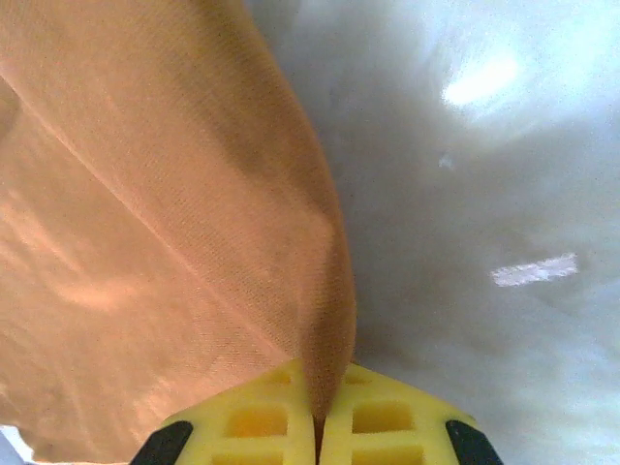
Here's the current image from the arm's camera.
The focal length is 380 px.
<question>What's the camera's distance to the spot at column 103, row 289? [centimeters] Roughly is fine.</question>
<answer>Estimated at 19 centimeters.</answer>
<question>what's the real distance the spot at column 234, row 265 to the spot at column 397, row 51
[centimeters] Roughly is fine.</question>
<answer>Around 9 centimeters, point to point.</answer>
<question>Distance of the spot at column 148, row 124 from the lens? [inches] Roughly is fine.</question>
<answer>Looks like 5 inches.</answer>
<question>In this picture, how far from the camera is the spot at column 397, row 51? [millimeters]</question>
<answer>Close to 100 millimeters.</answer>
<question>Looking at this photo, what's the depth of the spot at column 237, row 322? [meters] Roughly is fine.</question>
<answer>Approximately 0.16 meters.</answer>
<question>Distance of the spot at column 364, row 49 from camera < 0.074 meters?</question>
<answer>no</answer>
